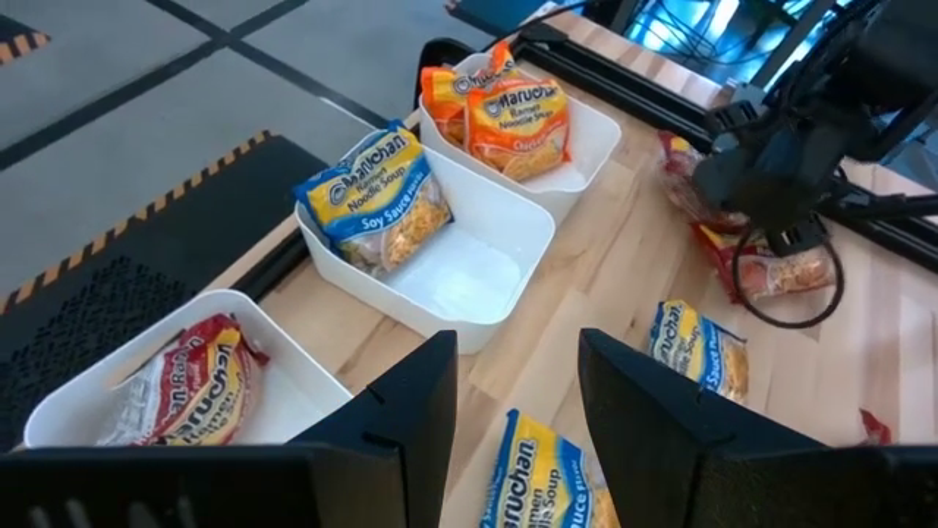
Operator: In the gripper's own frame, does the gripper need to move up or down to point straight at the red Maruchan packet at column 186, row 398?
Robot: Down.
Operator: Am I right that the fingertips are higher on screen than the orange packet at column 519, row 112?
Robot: No.
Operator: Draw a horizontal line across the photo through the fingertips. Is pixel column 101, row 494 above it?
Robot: No.
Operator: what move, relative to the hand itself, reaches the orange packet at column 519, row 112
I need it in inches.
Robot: Right by 1.4 inches / up by 1.6 inches / forward by 16.9 inches.
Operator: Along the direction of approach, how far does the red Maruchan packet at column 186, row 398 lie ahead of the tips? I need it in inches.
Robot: Approx. 5.7 inches.
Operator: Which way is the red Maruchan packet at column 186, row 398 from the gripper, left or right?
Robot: Left.
